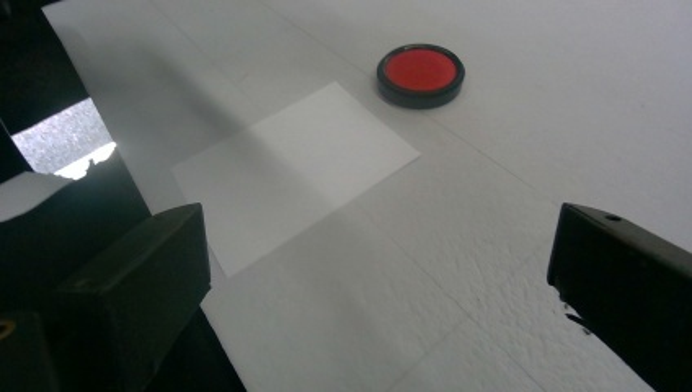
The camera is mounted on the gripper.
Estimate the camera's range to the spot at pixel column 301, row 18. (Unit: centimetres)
I'd say 36.4 centimeters.

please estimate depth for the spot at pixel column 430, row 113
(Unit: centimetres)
The spot at pixel column 430, row 113 sits about 26.8 centimeters away.

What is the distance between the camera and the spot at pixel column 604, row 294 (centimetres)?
Somewhere near 7.8 centimeters.

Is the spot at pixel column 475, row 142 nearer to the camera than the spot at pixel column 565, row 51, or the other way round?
That's the spot at pixel column 475, row 142.

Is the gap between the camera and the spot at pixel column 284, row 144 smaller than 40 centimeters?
yes

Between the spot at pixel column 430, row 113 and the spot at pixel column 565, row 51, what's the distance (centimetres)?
Just about 14.0 centimeters.

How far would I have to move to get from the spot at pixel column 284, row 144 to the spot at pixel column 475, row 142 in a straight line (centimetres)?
Straight line: 13.7 centimeters.

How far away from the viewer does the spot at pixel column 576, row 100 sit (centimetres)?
Its depth is about 26.4 centimeters.

